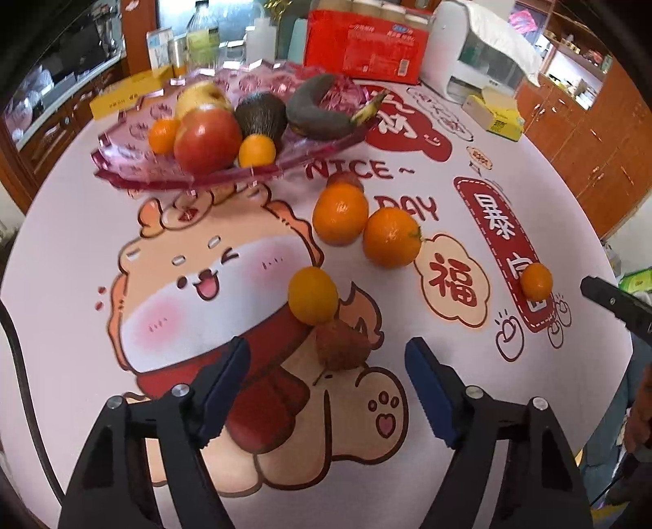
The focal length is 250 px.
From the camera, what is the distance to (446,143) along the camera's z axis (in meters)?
0.312

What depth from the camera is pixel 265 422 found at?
130 millimetres

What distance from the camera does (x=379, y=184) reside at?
0.775 feet

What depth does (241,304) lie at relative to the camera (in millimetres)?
162

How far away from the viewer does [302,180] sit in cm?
22.3

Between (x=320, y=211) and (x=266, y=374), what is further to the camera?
(x=320, y=211)

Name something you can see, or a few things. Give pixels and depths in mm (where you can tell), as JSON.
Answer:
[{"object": "pink glass plate", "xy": [135, 179]}, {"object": "small orange", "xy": [312, 294], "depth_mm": 144}, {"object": "apple", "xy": [208, 140], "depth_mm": 162}, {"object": "brown-red lychee", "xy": [340, 345], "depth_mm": 133}, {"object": "dark banana", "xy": [321, 108]}, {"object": "avocado", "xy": [261, 116], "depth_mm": 194}]

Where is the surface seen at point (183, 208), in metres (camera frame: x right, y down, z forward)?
(-0.125, -0.060, 0.192)

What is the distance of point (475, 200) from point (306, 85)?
0.769ft

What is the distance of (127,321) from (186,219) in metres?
0.097

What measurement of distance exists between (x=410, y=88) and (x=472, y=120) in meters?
0.157

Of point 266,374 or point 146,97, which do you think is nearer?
point 266,374

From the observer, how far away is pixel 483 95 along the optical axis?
35.8 cm

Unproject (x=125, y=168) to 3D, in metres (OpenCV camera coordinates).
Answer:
(-0.165, -0.090, 0.145)

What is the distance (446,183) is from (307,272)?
8.51 inches

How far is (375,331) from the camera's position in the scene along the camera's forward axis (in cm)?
16.6

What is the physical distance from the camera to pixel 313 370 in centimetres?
14.9

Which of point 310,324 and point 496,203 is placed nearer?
point 310,324
